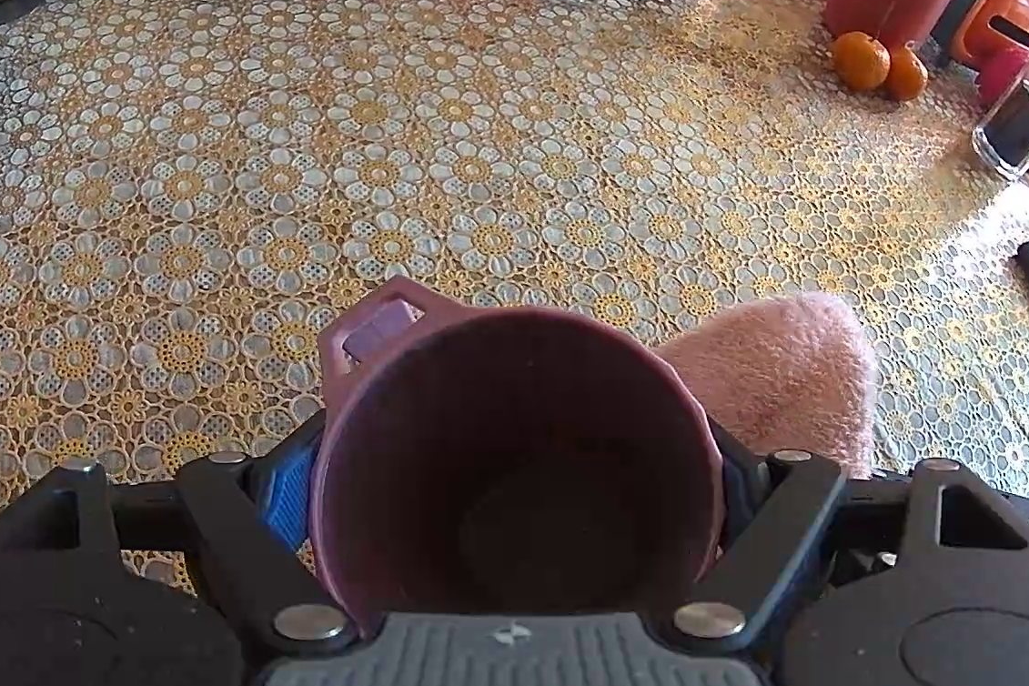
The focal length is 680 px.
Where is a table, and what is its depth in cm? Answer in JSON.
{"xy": [428, 126], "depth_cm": 36.7}
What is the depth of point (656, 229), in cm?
36.2
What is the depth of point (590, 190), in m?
0.366
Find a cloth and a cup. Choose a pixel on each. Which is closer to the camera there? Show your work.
Cloth: pixel (782, 371), depth ≈ 18.0 cm
Cup: pixel (519, 462), depth ≈ 15.7 cm
Compare the depths: 15.7 < 18.0
Closer to the camera: cup
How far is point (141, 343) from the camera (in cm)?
25.5
